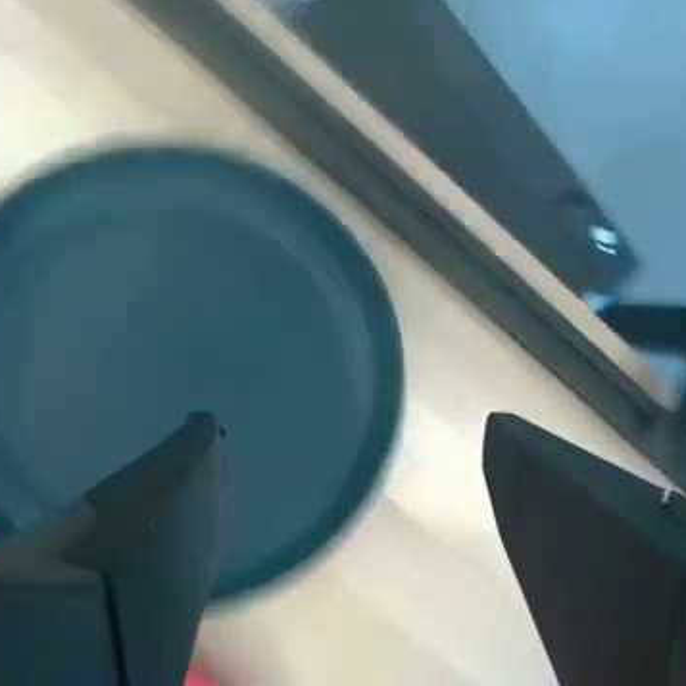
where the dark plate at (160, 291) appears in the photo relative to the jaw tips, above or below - above
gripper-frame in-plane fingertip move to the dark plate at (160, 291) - 0.08 m left, 0.02 m down
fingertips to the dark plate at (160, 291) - 0.19 m
